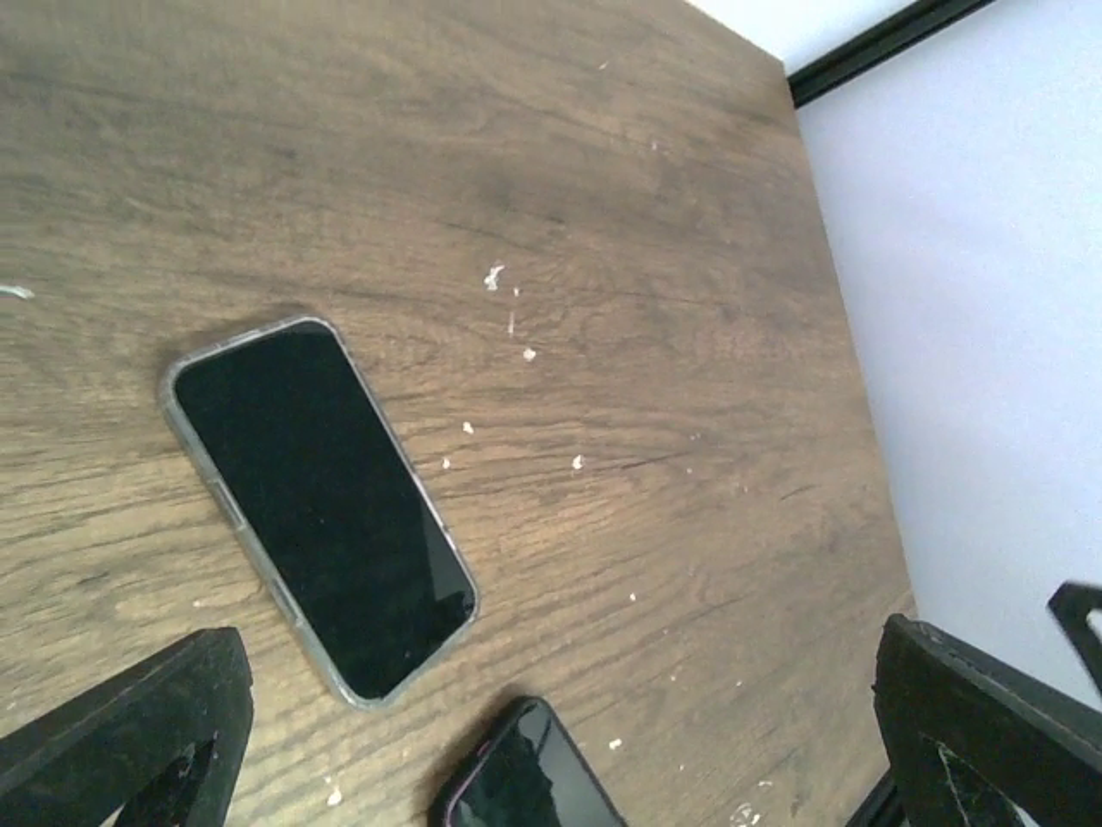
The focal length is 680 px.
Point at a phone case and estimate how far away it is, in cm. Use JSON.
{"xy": [209, 472], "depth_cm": 23.8}
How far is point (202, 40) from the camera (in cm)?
27.8
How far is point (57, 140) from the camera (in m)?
0.233
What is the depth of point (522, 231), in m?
0.391
